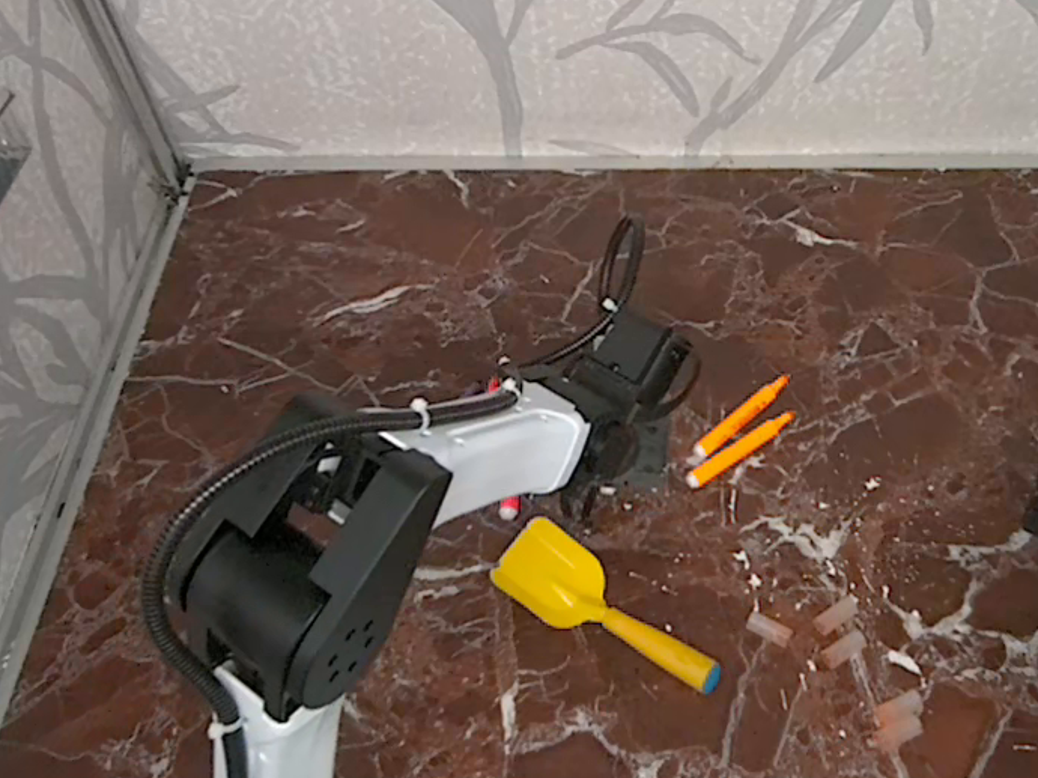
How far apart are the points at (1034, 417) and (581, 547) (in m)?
0.44
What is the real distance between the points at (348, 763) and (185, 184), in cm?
69.2
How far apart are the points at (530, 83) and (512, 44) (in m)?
0.05
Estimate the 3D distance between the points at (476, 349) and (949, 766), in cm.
55.3
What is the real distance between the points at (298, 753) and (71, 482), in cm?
59.1
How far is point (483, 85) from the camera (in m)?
1.20
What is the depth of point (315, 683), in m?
0.51
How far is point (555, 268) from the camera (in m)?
1.15
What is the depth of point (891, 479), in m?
0.99
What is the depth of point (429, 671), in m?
0.88
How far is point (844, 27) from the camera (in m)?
1.15
